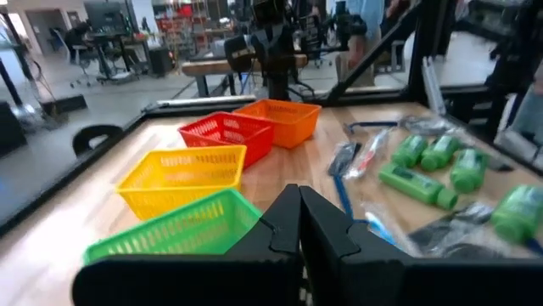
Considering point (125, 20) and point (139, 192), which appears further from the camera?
point (125, 20)

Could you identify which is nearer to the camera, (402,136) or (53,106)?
(402,136)

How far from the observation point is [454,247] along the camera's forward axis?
0.301m

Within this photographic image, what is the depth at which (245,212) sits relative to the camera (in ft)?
1.030

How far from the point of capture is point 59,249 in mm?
366

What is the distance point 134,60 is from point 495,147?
15.559 feet

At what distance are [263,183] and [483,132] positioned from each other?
29.62 inches

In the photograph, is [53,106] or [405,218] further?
[53,106]

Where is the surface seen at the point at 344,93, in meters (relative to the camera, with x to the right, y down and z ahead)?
(0.221, -0.193, 0.851)

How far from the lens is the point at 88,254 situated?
26.0 cm

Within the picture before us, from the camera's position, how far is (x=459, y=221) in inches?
13.42

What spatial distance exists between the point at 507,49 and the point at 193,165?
33.57 inches

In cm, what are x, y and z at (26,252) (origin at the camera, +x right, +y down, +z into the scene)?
(-33.1, 12.9, 36.5)

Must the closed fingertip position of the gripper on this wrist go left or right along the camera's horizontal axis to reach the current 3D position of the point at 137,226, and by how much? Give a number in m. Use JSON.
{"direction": "left", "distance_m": 0.153}

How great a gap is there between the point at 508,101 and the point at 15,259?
1.136 m

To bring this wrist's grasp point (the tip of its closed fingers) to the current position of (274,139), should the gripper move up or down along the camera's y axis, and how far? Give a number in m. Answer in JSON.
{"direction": "up", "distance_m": 0.053}

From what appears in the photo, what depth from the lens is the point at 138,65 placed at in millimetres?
4262

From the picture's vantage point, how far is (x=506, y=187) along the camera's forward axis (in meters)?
0.409

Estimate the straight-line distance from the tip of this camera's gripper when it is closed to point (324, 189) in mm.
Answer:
341

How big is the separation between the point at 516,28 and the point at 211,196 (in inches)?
34.17

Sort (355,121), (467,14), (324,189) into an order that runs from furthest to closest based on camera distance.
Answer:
1. (467,14)
2. (355,121)
3. (324,189)

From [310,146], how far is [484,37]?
0.635 meters

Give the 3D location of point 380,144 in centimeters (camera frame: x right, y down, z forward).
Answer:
(21.9, -2.2, 56.3)

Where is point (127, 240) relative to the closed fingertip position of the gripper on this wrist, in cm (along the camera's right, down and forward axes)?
(-16.1, 6.8, 17.4)

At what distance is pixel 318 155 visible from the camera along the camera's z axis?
55.1 cm

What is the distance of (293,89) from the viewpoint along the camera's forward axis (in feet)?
2.642

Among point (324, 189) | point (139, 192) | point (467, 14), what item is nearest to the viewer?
point (139, 192)
